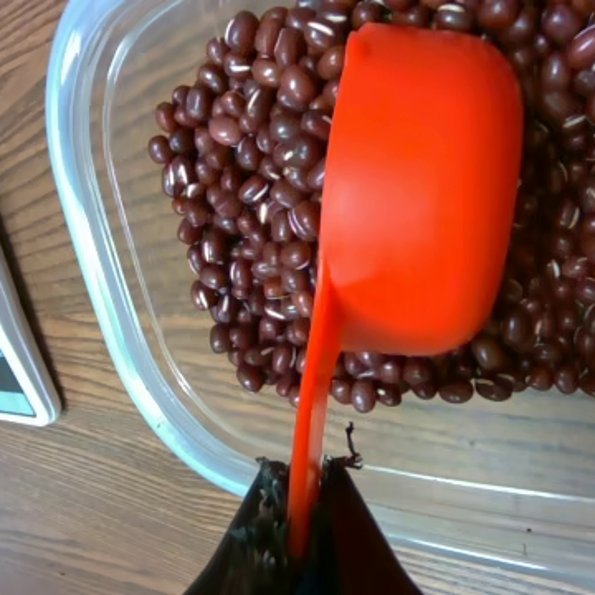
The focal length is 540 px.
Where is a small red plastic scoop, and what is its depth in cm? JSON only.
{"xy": [423, 159], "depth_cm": 8.6}
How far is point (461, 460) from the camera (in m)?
0.176
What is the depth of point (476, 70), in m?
0.089
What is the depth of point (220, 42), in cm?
11.7
